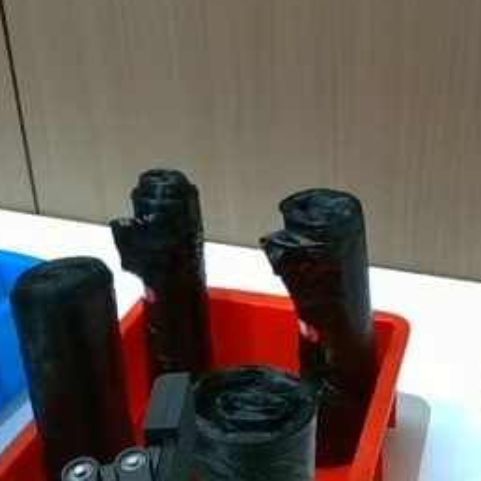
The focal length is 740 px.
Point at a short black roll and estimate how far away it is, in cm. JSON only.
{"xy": [62, 302], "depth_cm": 31.2}
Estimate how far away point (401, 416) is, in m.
0.480
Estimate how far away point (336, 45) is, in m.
0.597
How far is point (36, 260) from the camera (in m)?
0.528
